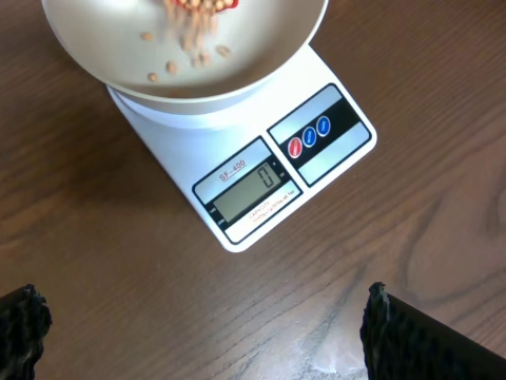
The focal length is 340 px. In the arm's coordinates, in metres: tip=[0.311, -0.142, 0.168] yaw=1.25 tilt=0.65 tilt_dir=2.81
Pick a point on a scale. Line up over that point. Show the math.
Scale: at (260, 152)
Where the gripper would land: (205, 276)
Offset right in the picture ~ 0.042 m
Offset up in the picture ~ 0.093 m
Picture right, in the arm's axes = (cos(yaw), sin(yaw)) = (cos(1.25), sin(1.25)) = (0.315, 0.949)
Picture up, in the arm's axes = (-sin(yaw), cos(yaw)) = (-0.949, 0.315)
Move = offset right * picture right + offset up * picture up = 0.042 * (0.315, 0.949) + 0.093 * (-0.949, 0.315) = (-0.075, 0.069) m
Goal = tip + move = (0.311, -0.142) + (-0.075, 0.069) = (0.236, -0.073) m
Length of the move = sqrt((-0.075)**2 + 0.069**2) = 0.102 m
Lined up before the move (within 0.02 m)? 0.102 >= 0.02, so no
